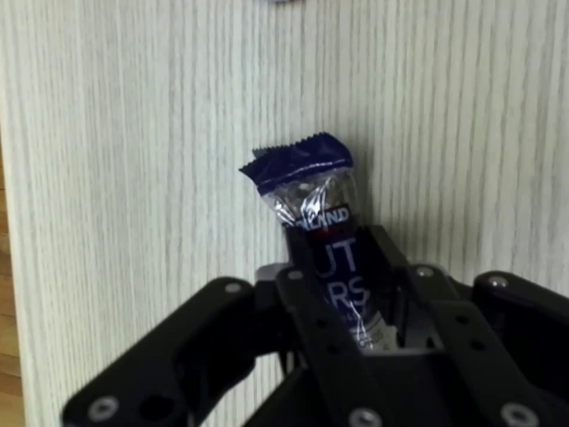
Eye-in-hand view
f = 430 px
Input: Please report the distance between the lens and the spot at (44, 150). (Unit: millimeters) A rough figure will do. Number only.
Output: 220
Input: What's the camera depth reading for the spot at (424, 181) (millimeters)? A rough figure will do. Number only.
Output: 179
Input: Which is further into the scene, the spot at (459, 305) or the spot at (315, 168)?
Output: spot at (315, 168)
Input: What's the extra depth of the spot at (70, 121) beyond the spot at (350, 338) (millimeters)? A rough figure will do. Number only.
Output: 120
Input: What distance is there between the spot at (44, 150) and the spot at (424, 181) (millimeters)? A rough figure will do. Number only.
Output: 187
